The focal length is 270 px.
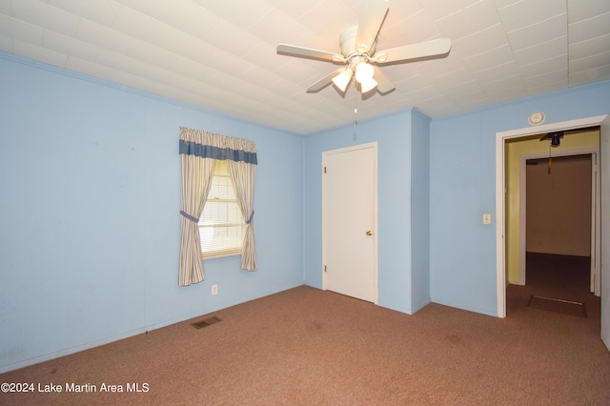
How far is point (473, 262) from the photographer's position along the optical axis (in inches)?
136

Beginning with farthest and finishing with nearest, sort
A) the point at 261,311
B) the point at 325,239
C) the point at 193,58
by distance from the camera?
the point at 325,239 > the point at 261,311 > the point at 193,58

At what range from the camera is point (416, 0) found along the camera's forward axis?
64.0 inches

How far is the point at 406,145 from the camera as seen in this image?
135 inches

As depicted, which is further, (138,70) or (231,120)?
(231,120)

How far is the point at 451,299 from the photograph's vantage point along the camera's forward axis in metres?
3.63

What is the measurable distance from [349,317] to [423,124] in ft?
8.79

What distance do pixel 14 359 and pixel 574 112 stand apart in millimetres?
5628

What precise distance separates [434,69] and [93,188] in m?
3.32

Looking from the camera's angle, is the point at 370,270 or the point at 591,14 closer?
the point at 591,14

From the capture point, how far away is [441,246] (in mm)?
3709

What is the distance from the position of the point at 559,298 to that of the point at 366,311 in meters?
2.81

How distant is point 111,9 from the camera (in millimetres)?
1709

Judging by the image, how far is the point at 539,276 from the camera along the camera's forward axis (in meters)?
5.06

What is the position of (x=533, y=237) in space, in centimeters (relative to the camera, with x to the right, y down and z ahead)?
(648, 99, 778)

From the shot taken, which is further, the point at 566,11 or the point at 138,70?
the point at 138,70

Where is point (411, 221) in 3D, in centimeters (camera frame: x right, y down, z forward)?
(132, 23, 340)

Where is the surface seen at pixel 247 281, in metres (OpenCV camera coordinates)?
(-0.81, 1.10, 3.84)

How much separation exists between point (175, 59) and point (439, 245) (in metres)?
3.69

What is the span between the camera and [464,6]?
5.53 ft

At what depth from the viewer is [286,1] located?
164cm

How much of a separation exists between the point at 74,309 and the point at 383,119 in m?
3.93

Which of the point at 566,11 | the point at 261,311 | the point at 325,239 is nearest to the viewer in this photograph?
the point at 566,11
